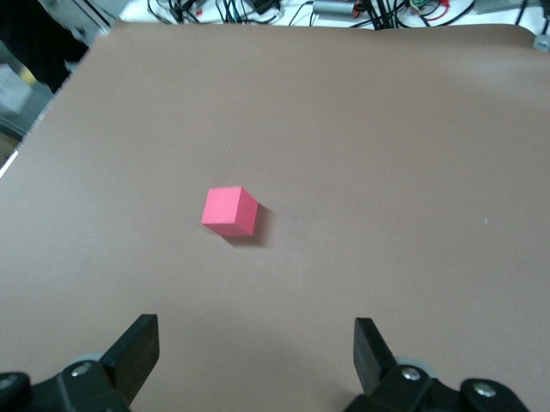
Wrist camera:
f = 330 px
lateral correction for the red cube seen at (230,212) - Left
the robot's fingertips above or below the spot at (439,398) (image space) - Above
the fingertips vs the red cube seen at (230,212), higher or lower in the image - Lower
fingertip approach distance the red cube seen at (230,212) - 13 in
